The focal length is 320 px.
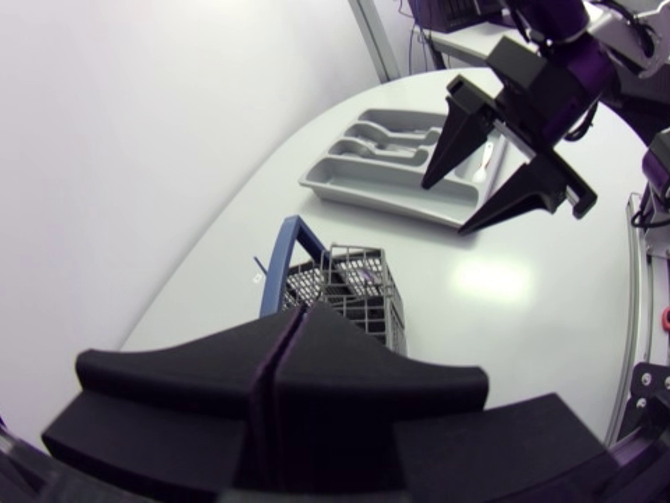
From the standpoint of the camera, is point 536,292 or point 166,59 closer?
point 536,292

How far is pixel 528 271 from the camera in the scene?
389 mm

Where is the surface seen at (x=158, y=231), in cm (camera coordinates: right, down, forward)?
(-41.8, -4.2, 66.7)

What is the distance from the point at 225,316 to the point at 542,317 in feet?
1.702

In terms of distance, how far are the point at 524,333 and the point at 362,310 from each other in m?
0.219

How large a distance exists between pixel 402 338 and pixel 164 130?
662 millimetres

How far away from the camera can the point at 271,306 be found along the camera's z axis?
0.240 metres

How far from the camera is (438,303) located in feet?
1.380

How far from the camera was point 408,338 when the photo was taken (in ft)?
1.336

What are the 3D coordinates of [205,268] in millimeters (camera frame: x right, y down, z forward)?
(-288, 42, 667)

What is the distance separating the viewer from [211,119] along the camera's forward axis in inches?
28.14

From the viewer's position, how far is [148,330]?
2.012 feet

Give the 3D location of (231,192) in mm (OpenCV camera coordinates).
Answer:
(-282, -159, 817)

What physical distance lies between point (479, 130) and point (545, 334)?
0.896ft

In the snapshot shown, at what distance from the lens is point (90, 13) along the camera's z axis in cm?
36.8

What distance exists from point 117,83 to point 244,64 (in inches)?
14.67

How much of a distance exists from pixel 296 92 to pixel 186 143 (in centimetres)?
42.6

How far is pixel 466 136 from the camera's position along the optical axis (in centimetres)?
23.0

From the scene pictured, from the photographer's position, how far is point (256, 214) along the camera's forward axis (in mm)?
719

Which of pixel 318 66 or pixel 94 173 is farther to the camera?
pixel 318 66

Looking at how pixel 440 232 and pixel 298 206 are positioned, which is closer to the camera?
pixel 440 232

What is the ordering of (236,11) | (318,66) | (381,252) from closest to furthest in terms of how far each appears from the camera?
(381,252), (236,11), (318,66)

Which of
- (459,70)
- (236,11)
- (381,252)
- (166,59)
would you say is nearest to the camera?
(381,252)
